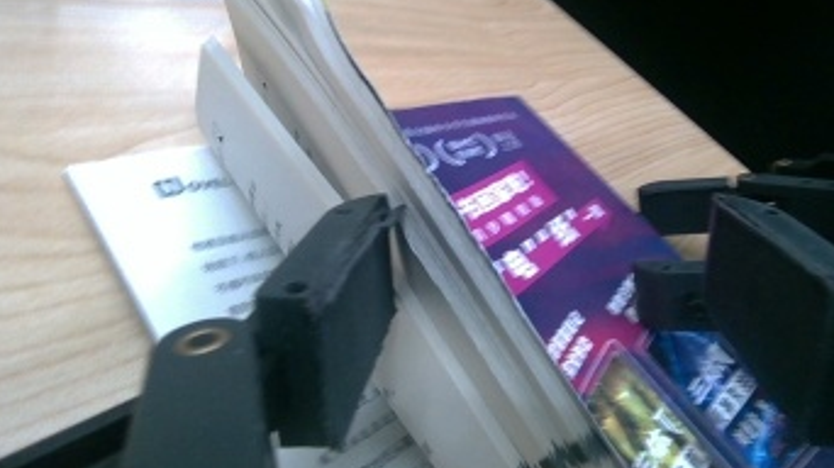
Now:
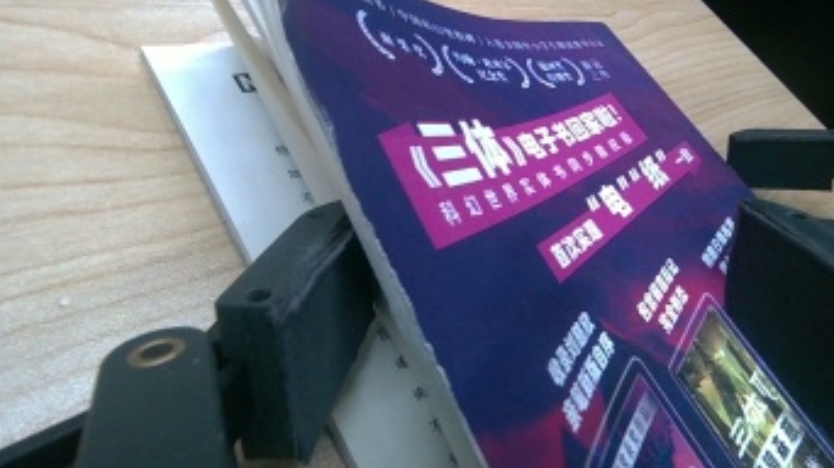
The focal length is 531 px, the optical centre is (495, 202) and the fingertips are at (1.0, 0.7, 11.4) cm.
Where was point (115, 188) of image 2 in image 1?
[38, 292]
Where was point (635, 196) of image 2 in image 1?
[542, 255]
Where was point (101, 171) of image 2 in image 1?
[26, 278]
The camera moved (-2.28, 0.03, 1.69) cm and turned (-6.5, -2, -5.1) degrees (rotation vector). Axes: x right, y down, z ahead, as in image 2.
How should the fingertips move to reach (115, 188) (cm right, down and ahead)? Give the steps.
Match in image 1: (38, 292)
Lens distortion: small
Corrected for the turn = (38, 292) rotated by (6.5, 2, 5.1) degrees = (70, 191)
Disparity in x = 70 - 115 = -45 px
Pixels from centre = 70 - 495 = -425 px
Depth = (focal length * move right - pixels from centre * move ahead) / disparity = (531 * (-2.28) - (-425) * 1.69) / (-45) = (-1210.68 - (-718.25)) / (-45) = -492.43 / (-45) = 10.9 cm
Right of the camera = (x - centre x) * depth / focal length = (115 - 495) * 10.9 / 531 = -7.8 cm
Down from the camera = (y - centre y) * depth / focal length = (188 - 202) * 10.9 / 531 = -0.3 cm
From the fingertips = (right, down, depth) - fingertips = (-7.8, -0.3, 10.9) - (1.0, 0.7, 11.4) = (-8.8, -1.0, -0.5) cm
Between the fingers? no
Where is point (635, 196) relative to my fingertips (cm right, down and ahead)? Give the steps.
Match in image 1: (542, 255)
Lens distortion: small
Corrected for the turn = (542, 255) rotated by (6.5, 2, 5.1) degrees = (558, 200)
Disparity in x = 558 - 635 = -77 px
Pixels from centre = 558 - 495 = 63 px
Depth = (focal length * move right - pixels from centre * move ahead) / disparity = (531 * (-2.28) - 63 * 1.69) / (-77) = (-1210.68 - 106.47) / (-77) = -1317.15 / (-77) = 17.1 cm
Right of the camera = (x - centre x) * depth / focal length = (635 - 495) * 17.1 / 531 = 4.5 cm
Down from the camera = (y - centre y) * depth / focal length = (196 - 202) * 17.1 / 531 = -0.2 cm
From the fingertips = (right, down, depth) - fingertips = (4.5, -0.2, 17.1) - (1.0, 0.7, 11.4) = (3.5, -0.9, 5.7) cm
Between the fingers? no
